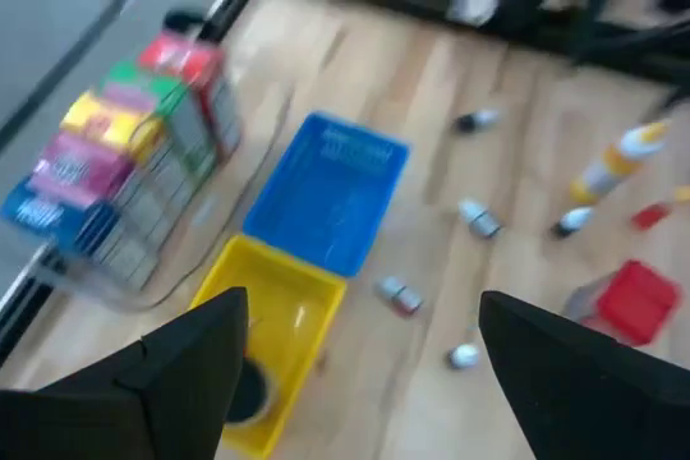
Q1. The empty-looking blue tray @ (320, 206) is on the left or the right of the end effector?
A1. Left.

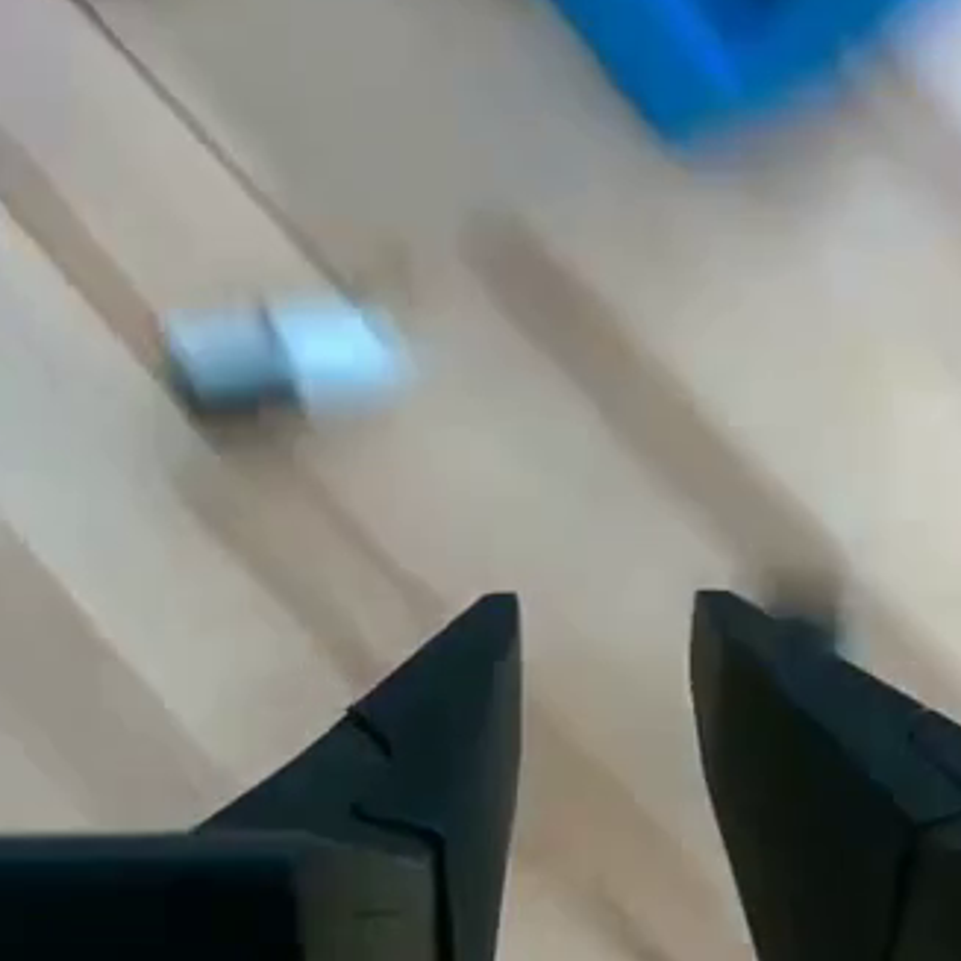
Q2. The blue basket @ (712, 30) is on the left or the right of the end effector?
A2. Right.

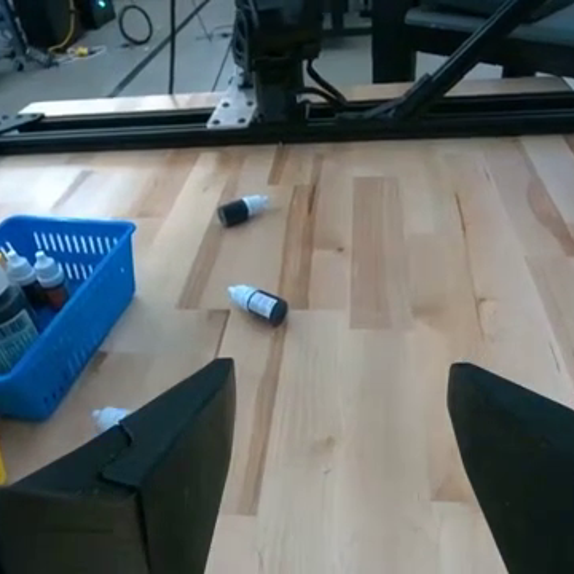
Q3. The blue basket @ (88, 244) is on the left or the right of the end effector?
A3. Left.

